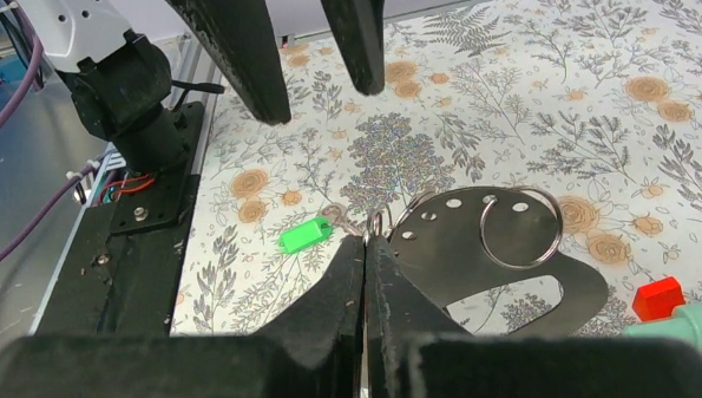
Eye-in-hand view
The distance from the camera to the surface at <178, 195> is 51.7 cm.
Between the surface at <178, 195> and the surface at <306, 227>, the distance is 15.0 cm.
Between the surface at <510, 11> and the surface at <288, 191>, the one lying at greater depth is the surface at <510, 11>.
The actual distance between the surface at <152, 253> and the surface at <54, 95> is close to 40.9 cm.
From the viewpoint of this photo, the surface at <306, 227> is 45.3 cm away.
